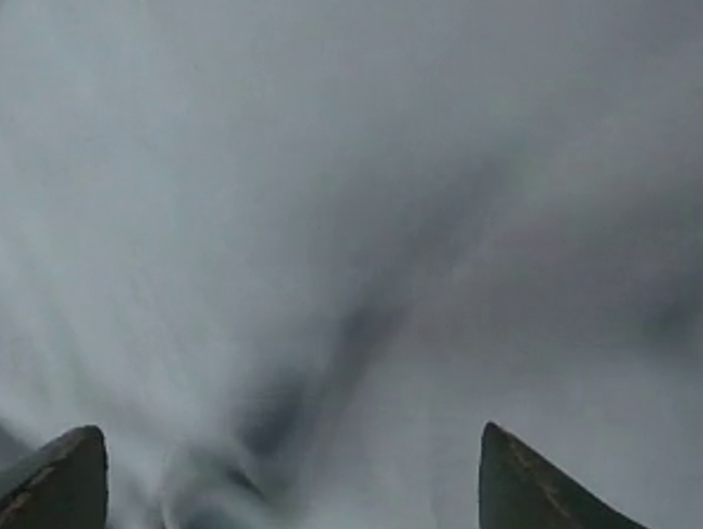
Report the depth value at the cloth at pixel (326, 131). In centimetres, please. That's 19.2 centimetres.
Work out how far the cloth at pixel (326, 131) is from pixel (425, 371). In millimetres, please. 55 millimetres
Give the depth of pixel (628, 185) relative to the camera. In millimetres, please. Depth: 190 millimetres.
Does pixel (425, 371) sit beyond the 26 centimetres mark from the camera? No
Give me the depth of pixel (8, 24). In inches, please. I'd say 7.5 inches.
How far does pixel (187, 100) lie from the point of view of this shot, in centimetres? 19.2 centimetres, roughly.
